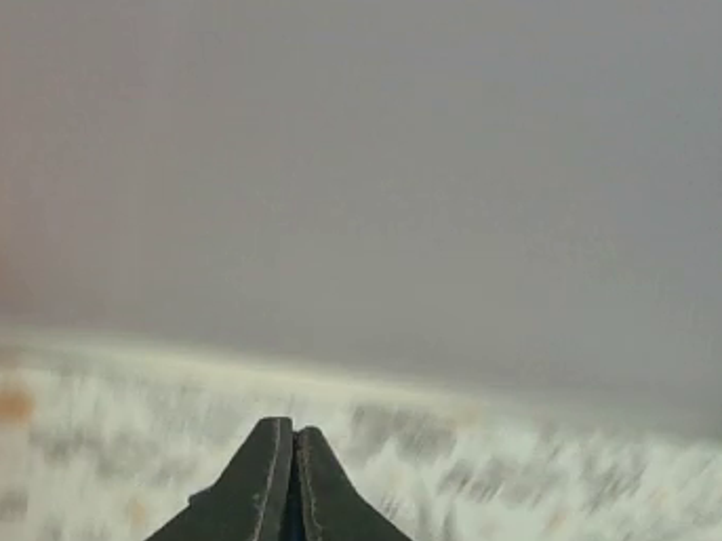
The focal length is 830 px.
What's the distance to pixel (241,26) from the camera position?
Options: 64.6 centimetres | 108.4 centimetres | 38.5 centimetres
38.5 centimetres
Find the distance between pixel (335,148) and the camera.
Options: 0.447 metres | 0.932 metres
0.447 metres
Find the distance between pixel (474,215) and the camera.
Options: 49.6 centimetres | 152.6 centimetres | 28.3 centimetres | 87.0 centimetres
49.6 centimetres
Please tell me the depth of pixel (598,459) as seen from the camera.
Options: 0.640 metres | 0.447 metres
0.640 metres
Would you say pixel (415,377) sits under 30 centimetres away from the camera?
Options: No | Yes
No
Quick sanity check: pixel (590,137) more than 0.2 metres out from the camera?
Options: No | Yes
Yes
